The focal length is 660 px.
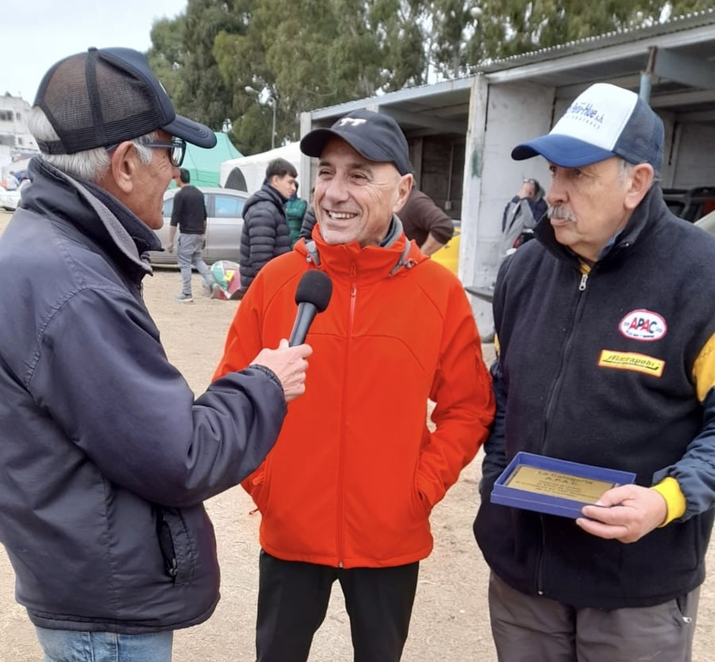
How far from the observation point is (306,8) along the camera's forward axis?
2991cm

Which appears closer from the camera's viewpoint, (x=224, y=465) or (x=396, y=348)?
(x=224, y=465)

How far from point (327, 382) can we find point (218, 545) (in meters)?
2.11

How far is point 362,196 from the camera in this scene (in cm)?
205

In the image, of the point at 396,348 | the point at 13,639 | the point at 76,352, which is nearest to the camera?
the point at 76,352

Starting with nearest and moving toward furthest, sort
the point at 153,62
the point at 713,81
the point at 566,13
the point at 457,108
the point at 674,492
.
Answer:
the point at 674,492 < the point at 713,81 < the point at 457,108 < the point at 566,13 < the point at 153,62

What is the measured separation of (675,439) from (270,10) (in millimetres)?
34083

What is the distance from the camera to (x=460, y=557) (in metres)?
3.58

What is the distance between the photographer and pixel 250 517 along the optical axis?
3.91 m

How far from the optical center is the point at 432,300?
6.84 ft

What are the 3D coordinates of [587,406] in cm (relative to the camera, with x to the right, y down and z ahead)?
(60, 20, 173)

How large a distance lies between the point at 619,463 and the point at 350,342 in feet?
2.70

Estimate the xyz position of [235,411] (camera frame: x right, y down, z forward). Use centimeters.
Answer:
(-27, 18, 146)

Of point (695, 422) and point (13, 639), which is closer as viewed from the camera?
point (695, 422)

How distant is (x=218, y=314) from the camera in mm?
9562

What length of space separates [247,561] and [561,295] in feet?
8.03

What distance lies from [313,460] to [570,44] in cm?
575

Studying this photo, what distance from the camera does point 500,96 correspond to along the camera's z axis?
7520 mm

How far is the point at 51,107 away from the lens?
55.6 inches

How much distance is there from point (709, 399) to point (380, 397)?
0.89 metres

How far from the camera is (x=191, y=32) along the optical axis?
36062mm

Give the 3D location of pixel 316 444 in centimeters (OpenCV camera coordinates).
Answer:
(-13, 35, 204)

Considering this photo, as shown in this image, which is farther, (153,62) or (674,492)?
(153,62)
